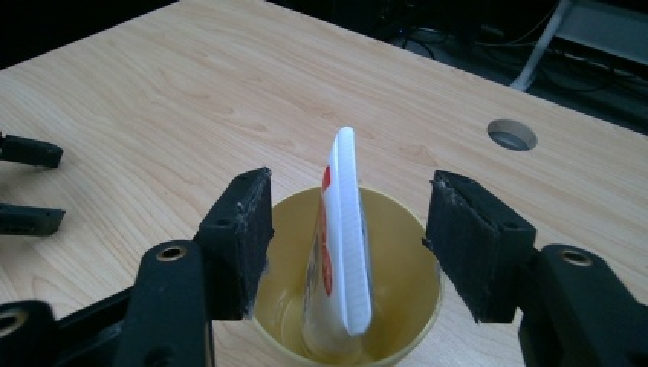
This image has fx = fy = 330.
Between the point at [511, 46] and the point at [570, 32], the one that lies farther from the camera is the point at [511, 46].
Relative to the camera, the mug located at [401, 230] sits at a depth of 16.5 centimeters.
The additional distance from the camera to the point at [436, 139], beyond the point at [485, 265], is 26.1 centimeters.
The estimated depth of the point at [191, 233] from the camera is 26.3 centimeters.
